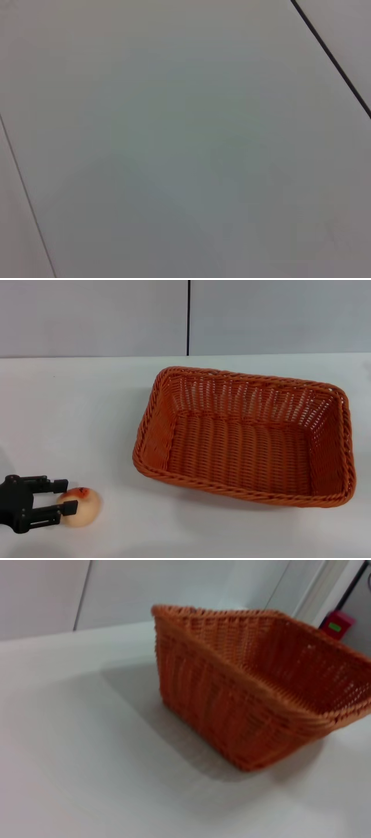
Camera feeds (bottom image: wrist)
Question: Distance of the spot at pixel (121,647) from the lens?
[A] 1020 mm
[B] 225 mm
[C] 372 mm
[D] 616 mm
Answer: [D] 616 mm

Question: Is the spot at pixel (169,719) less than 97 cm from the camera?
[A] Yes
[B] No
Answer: [A] Yes

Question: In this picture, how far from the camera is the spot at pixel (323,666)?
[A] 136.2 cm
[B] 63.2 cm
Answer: [B] 63.2 cm

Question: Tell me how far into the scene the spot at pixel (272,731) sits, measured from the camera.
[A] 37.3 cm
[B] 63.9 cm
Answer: [A] 37.3 cm

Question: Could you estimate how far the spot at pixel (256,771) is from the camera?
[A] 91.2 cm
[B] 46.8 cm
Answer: [B] 46.8 cm

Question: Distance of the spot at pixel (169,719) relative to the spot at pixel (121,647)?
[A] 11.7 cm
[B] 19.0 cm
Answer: [B] 19.0 cm

